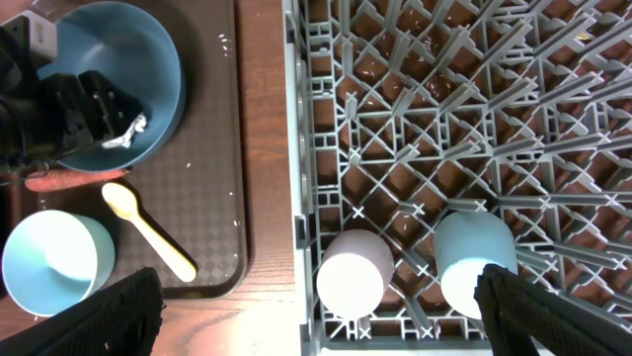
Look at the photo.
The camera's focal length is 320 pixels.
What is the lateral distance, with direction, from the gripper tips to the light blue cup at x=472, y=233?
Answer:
Looks like 0.140 m to the right.
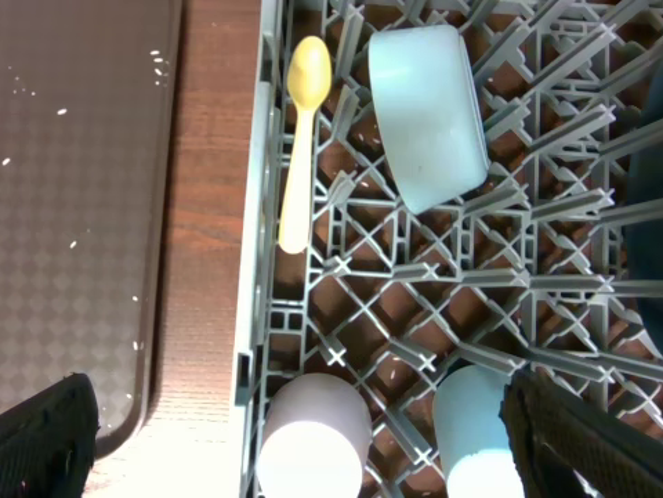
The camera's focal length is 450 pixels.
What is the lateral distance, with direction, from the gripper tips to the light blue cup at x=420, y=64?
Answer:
Looks like 0.070 m to the right.
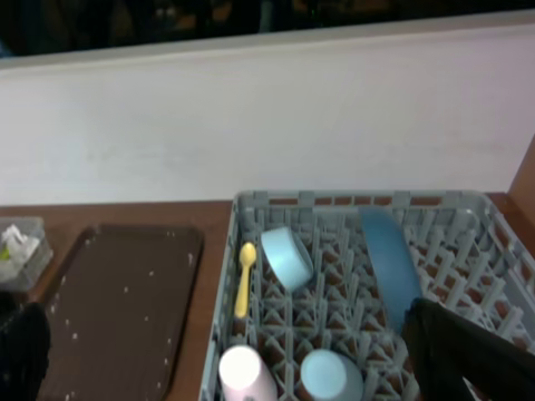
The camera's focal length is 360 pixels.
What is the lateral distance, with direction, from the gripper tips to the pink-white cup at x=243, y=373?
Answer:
Looks like 0.029 m to the right.
